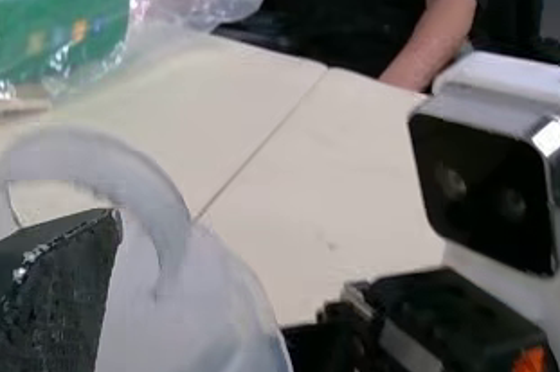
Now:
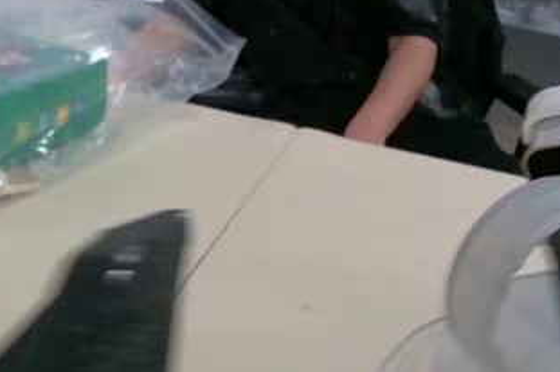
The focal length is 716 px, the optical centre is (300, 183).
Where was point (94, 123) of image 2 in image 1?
[113, 42]
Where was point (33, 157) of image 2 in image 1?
[45, 72]
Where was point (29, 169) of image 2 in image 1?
[40, 85]
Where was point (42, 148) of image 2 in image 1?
[55, 64]
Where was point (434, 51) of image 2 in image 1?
[473, 7]
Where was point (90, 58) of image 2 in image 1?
out of view
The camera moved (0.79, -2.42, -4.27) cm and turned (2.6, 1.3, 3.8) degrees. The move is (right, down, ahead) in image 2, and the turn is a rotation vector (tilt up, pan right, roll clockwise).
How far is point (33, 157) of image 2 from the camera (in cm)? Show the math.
Match in image 1: (45, 72)
Lens distortion: small
Corrected for the turn = (45, 72) rotated by (-2.6, -1.3, -3.8) degrees = (22, 122)
Disparity in y = 122 - 157 = -35 px
Pixels from centre = 122 - 183 = -61 px
Depth = (focal length * move down - pixels from centre * move ahead) / disparity = (716 * (-2.42) - (-61) * (-4.27)) / (-35) = (-1732.72 - 260.47) / (-35) = -1993.19 / (-35) = 56.9 cm
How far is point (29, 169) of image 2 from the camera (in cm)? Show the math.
Match in image 1: (40, 85)
Lens distortion: small
Corrected for the turn = (40, 85) rotated by (-2.6, -1.3, -3.8) degrees = (18, 135)
Disparity in y = 135 - 169 = -34 px
Pixels from centre = 135 - 183 = -48 px
Depth = (focal length * move down - pixels from centre * move ahead) / disparity = (716 * (-2.42) - (-48) * (-4.27)) / (-34) = (-1732.72 - 204.96) / (-34) = -1937.68 / (-34) = 57.0 cm
